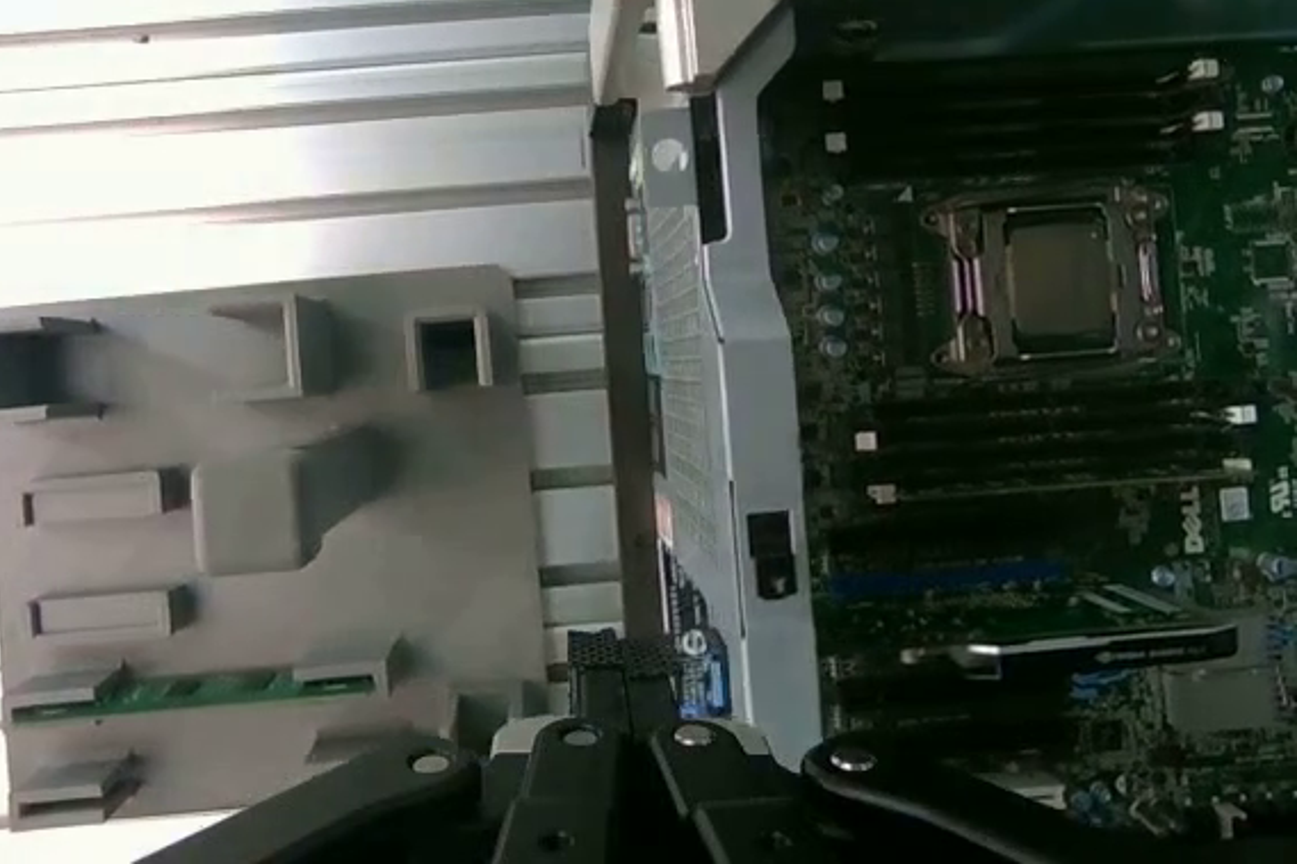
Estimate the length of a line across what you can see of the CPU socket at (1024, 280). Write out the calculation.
Physical span ~ 8.5 cm
Edges: (952, 286), (1159, 270)
Span in pixels = sqrt((1159 - 952)**2 + (286 - 270)**2) = 208 px
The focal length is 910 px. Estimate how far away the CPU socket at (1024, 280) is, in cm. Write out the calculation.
Depth = focal length * physical span / span in pixels = 910 * 8.5 / 208 = 37.2 cm
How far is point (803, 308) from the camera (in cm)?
35.8
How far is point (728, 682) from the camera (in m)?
0.223
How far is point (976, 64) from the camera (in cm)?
36.2
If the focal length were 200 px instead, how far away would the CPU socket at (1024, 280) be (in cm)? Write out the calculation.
Depth = focal length * physical span / span in pixels = 200 * 8.5 / 208 = 8.2 cm
